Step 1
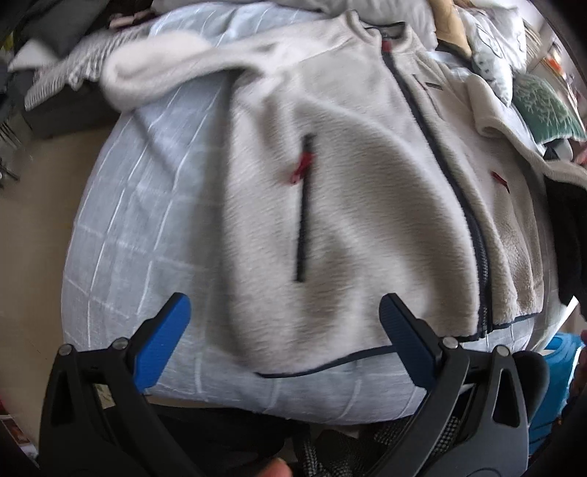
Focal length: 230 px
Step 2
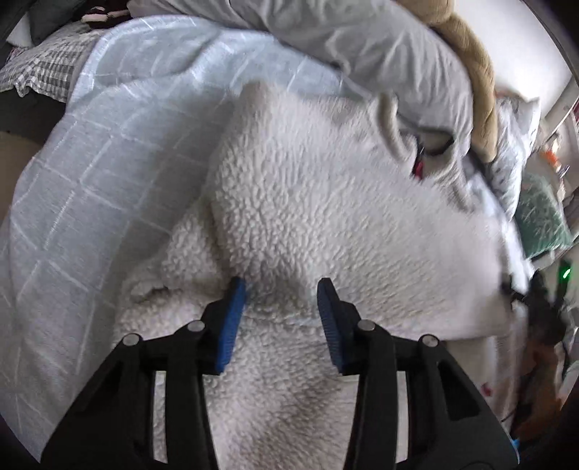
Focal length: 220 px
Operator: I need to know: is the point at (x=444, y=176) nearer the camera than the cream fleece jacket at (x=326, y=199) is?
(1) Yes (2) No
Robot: 2
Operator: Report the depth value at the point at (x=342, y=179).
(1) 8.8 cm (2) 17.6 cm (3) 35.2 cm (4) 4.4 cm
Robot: 2
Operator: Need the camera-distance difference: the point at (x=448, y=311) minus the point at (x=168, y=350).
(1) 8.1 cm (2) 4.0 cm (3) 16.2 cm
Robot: 1
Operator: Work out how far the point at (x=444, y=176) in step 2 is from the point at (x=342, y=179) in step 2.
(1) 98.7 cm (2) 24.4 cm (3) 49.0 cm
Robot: 2
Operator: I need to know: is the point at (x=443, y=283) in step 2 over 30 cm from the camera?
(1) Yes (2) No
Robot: 2
